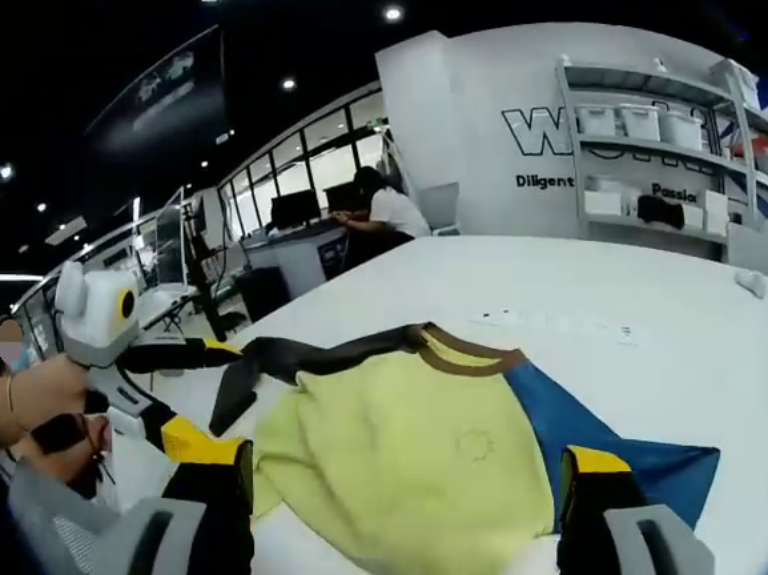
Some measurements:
the shirt @ <393, 209> major axis length: 0.44 m.
camera depth of the shirt @ <393, 209>: 1.95 m.
